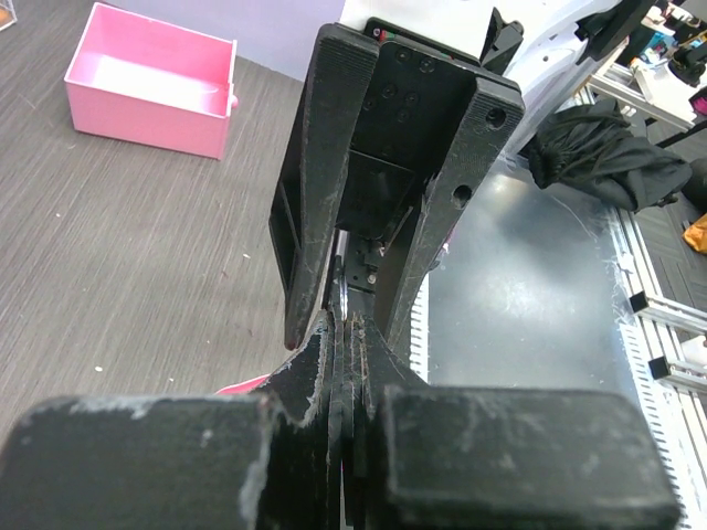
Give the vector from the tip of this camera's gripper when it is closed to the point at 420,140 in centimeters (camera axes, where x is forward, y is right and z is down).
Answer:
(3.9, 3.2, -7.3)

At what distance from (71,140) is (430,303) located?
0.47 meters

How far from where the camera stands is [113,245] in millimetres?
445

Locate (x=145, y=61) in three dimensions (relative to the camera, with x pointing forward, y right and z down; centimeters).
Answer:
(57.3, -28.0, -27.6)

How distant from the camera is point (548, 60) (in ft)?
1.39

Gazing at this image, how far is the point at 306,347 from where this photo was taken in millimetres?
105

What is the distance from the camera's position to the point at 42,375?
0.36 m

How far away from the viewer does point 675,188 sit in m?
0.76

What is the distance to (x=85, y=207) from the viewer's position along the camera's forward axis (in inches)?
17.89

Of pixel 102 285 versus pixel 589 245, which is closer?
pixel 102 285

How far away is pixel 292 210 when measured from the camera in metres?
0.19

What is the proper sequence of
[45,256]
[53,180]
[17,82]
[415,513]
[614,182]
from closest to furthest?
[415,513] < [45,256] < [53,180] < [17,82] < [614,182]

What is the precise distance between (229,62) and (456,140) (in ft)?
1.68

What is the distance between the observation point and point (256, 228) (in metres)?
0.52

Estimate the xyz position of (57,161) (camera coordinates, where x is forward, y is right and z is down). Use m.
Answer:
(0.469, -0.324, -0.116)

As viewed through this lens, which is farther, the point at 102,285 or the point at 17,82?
the point at 17,82

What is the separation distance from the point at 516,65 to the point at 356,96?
33.6 cm

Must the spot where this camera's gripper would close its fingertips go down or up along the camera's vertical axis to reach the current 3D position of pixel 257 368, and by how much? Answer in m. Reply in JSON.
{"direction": "down", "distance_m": 0.083}

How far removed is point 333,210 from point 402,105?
53 mm

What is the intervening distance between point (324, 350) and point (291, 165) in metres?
0.12

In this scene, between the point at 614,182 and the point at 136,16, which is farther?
the point at 614,182

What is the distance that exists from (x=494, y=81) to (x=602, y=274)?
2.188 ft

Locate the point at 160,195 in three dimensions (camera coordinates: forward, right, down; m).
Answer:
(0.495, -0.222, -0.082)

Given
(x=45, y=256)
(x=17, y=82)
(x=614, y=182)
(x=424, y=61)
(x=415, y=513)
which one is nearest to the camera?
(x=415, y=513)

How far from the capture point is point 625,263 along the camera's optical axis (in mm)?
758

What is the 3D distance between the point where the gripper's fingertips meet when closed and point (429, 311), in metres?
0.41

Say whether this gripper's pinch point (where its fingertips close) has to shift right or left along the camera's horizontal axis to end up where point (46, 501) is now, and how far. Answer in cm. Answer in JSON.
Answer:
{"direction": "left", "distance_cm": 1.8}
